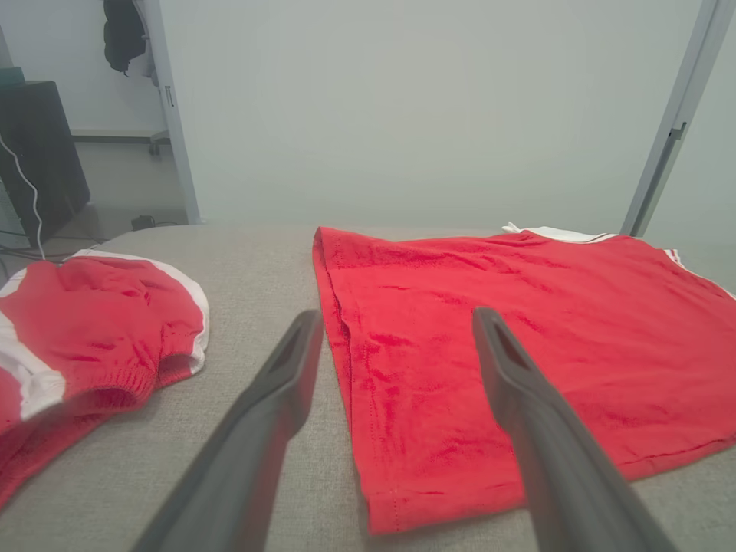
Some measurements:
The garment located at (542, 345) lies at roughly 0.282 m from the camera.
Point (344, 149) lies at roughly 0.770 m from the camera.
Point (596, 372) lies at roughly 0.259 m from the camera.
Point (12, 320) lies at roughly 0.294 m from the camera.
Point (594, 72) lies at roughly 0.678 m from the camera.
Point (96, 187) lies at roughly 1.901 m from the camera.
